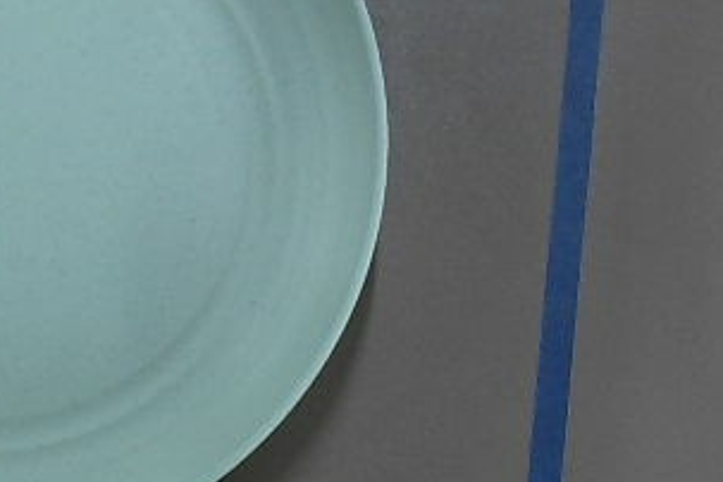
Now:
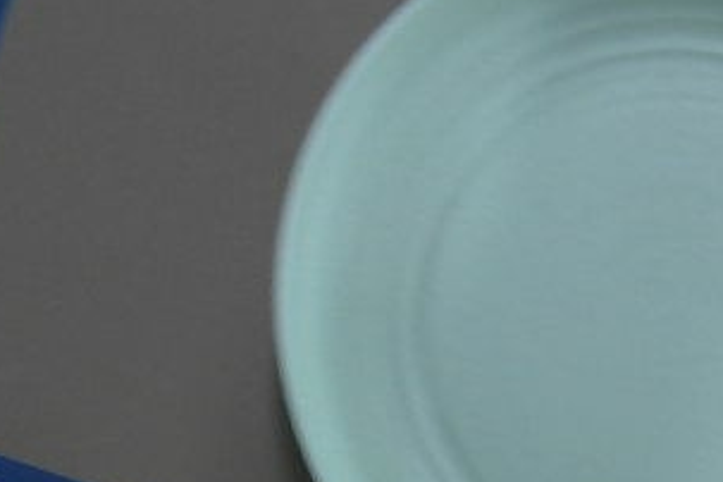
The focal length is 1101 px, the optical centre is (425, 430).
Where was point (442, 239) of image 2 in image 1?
out of view
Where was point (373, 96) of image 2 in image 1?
out of view
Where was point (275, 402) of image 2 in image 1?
out of view
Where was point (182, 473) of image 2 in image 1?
out of view
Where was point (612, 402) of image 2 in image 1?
out of view
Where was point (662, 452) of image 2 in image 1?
out of view
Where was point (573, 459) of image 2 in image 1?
out of view
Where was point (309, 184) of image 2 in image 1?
out of view
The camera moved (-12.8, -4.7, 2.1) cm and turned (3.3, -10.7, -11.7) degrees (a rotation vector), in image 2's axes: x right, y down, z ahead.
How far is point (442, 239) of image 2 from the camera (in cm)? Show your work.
Match in image 1: out of view, so can't triangulate
Estimated depth ≈ 32.5 cm
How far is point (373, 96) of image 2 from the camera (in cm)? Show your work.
Match in image 1: out of view, so can't triangulate
Estimated depth ≈ 31.4 cm
